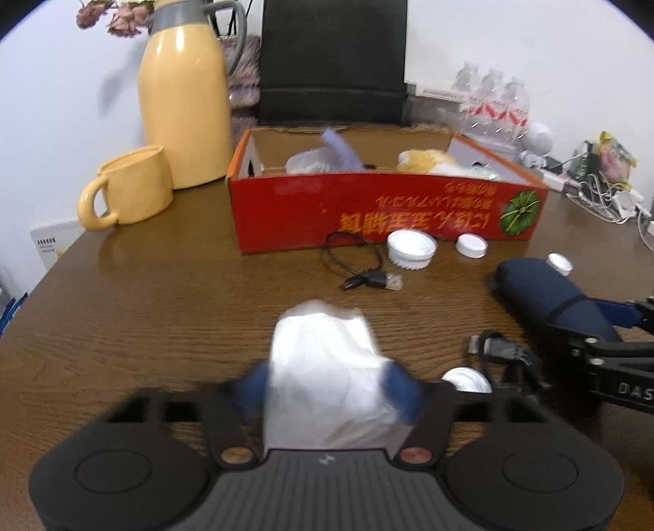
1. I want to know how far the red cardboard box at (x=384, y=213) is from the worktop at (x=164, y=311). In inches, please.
around 7.7 inches
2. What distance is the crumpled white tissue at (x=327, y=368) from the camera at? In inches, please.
around 5.7 inches
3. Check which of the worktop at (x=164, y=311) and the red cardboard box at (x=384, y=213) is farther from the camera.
the red cardboard box
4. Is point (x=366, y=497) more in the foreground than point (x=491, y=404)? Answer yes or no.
yes
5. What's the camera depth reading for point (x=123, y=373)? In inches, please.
around 6.3 inches
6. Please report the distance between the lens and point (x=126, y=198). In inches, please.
around 11.6 inches
